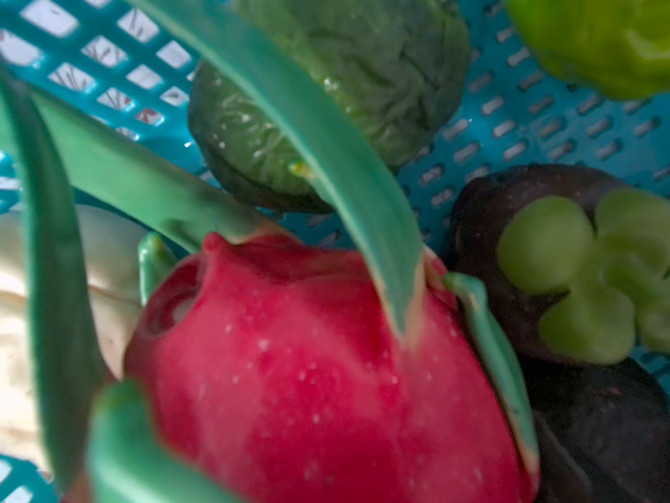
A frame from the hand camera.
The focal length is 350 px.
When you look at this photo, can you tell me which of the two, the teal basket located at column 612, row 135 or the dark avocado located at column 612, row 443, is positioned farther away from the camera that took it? the teal basket
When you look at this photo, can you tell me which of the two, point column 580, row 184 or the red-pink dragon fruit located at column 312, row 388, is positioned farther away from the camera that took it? point column 580, row 184
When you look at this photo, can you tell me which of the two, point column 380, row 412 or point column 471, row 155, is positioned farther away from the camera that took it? point column 471, row 155
